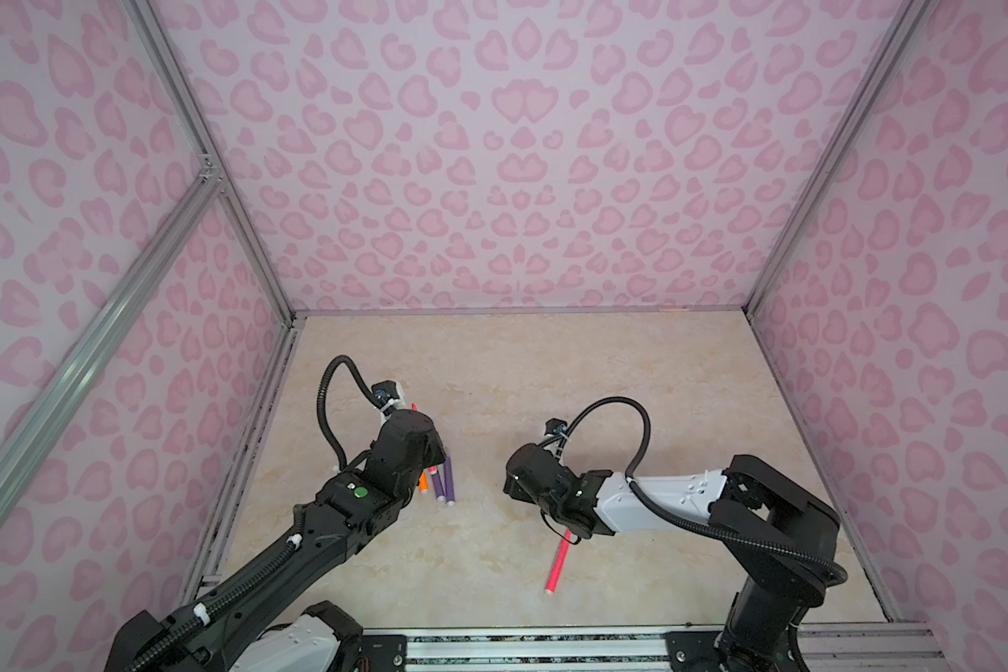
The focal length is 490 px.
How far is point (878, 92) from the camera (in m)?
0.834
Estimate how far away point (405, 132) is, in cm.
92.6
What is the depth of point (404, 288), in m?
1.213
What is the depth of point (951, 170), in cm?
73.8
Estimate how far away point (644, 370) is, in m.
1.118
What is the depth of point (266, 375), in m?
1.168
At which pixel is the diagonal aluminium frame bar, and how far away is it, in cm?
(139, 280), 72.9 cm
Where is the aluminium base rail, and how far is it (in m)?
(608, 661), 0.757 m
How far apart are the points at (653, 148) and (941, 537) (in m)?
0.811
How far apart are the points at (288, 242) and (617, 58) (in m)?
0.777
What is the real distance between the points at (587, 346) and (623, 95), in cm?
53.3
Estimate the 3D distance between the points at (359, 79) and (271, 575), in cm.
79.5
